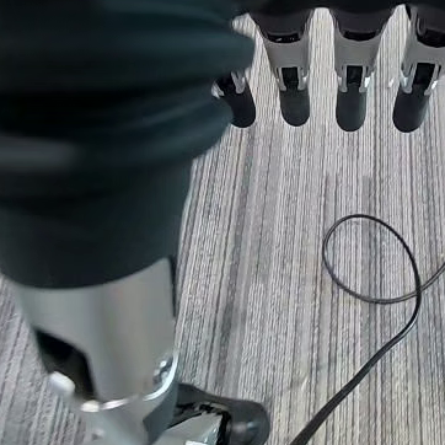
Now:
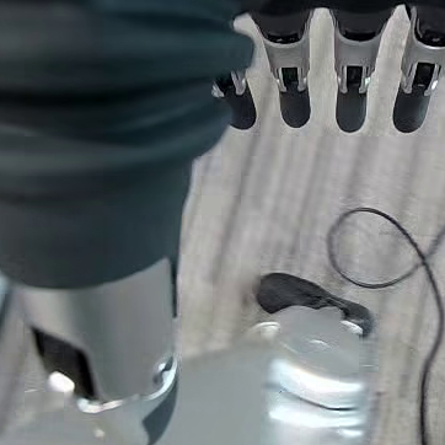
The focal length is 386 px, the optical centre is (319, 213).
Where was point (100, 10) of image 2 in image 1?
on the gripper
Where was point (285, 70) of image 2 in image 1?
on the gripper
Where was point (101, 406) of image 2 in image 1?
on the gripper
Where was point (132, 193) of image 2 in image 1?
on the gripper
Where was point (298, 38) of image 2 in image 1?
on the gripper
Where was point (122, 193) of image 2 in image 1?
on the gripper
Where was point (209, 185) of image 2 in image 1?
hidden
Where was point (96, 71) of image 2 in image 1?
on the gripper
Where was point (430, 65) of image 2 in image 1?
on the gripper
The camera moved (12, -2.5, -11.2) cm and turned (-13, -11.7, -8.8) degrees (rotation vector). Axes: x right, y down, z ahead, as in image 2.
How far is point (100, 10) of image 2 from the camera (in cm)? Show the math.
In image 1: it moves with the camera, so can't triangulate
Estimated depth ≈ 4.5 cm
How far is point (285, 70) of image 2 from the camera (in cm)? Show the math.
In image 1: it moves with the camera, so can't triangulate
Estimated depth ≈ 15.0 cm
